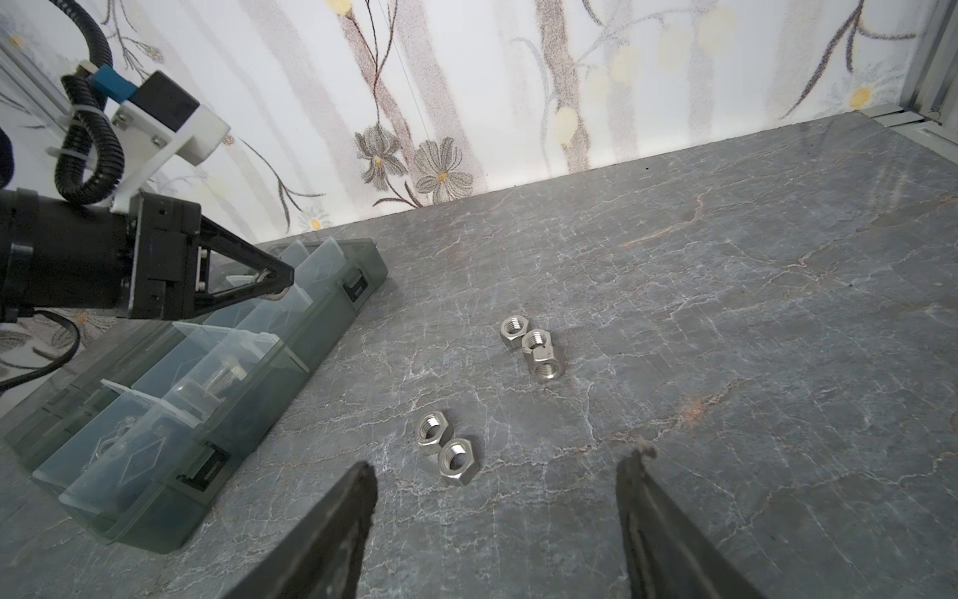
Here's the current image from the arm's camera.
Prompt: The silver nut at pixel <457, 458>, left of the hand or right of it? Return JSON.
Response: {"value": "left"}

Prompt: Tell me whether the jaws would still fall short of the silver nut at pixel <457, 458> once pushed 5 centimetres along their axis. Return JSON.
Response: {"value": true}

